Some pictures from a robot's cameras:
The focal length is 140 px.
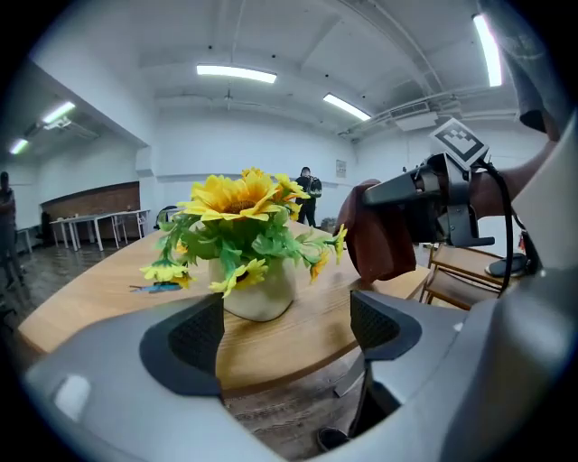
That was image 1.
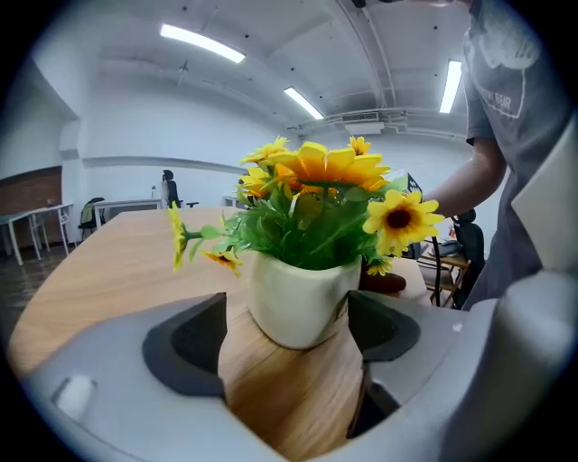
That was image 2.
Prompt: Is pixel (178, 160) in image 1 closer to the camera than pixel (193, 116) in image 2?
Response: No

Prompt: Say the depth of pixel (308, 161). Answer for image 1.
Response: 353 cm

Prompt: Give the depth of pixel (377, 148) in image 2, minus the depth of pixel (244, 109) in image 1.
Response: 45 cm

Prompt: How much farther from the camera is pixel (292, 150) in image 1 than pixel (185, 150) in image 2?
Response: 119 cm

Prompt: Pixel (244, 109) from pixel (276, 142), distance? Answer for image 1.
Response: 115 cm

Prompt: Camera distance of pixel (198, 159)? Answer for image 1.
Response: 253 cm

